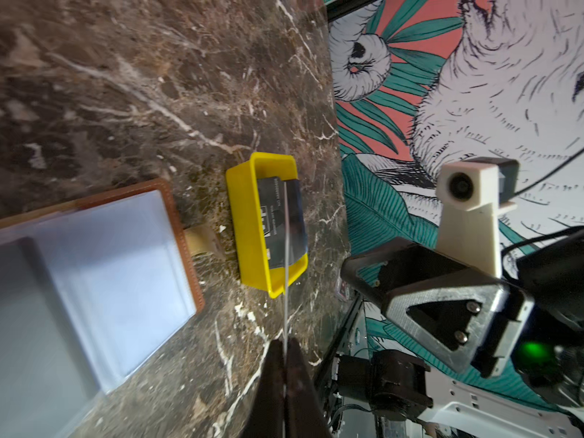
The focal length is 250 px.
the spot at pixel <495, 420> observed depth - 36.2 cm.
the spot at pixel <468, 178> camera distance - 18.7 cm.
the spot at pixel <43, 196> depth - 12.2 cm.
Distance (the spot at pixel <495, 420>, the spot at pixel <67, 204>) - 53.9 cm.
the spot at pixel <332, 286> camera distance - 51.9 cm.
the spot at pixel <493, 250> observed depth - 19.1 cm.
camera depth of the spot at pixel <87, 317> - 13.0 cm.
the spot at pixel <67, 204> depth value - 13.0 cm.
